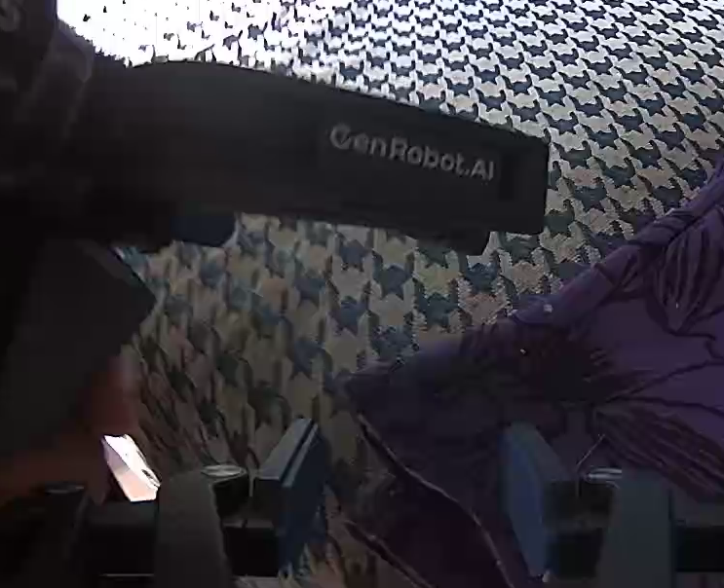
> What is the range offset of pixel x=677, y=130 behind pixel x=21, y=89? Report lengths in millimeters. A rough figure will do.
216 mm
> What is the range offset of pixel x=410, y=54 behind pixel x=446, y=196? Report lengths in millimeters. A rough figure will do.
303 mm
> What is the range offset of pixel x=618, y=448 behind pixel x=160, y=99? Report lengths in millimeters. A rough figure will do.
67 mm
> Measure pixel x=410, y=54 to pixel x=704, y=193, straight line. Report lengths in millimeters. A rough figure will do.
242 mm
